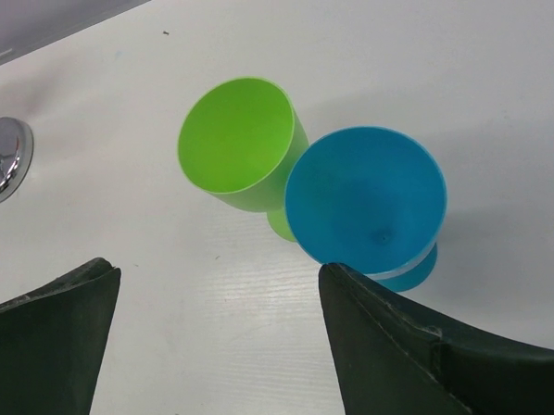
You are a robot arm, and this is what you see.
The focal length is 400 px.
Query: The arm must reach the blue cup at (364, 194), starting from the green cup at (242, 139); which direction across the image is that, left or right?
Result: Right
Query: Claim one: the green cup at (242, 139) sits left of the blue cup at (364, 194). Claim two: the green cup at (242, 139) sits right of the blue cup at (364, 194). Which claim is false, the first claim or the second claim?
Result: The second claim
